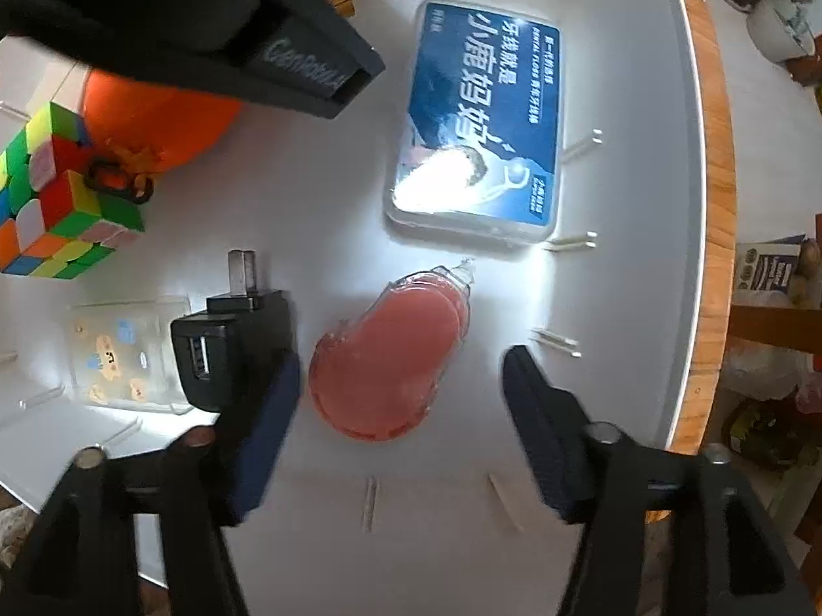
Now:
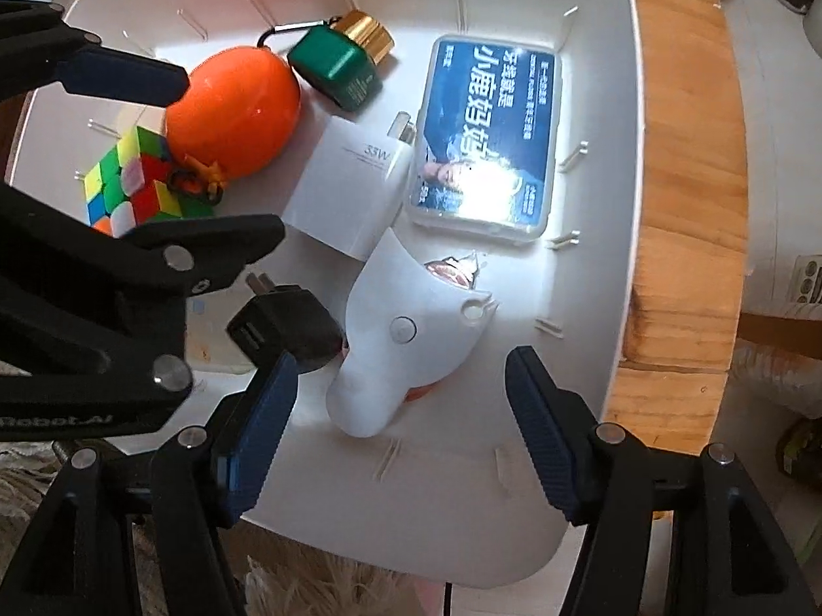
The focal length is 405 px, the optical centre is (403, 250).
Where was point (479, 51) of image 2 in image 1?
[474, 19]
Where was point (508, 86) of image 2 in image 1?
[510, 61]
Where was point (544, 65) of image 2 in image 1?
[549, 39]
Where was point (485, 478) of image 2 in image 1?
[485, 509]
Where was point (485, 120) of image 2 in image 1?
[485, 98]
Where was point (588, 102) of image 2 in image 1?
[596, 86]
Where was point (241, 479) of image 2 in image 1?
on the gripper
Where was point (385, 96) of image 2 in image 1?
hidden
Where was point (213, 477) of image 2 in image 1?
on the gripper
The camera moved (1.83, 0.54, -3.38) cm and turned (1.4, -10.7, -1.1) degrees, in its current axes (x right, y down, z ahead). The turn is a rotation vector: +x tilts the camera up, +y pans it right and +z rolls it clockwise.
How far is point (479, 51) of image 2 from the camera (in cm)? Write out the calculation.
Match in image 1: (474, 19)
Lens distortion: too large to triangulate
Depth by eye ~ 15.8 cm
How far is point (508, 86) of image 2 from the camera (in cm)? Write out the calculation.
Match in image 1: (510, 61)
Lens distortion: too large to triangulate
Depth by eye ~ 15.4 cm
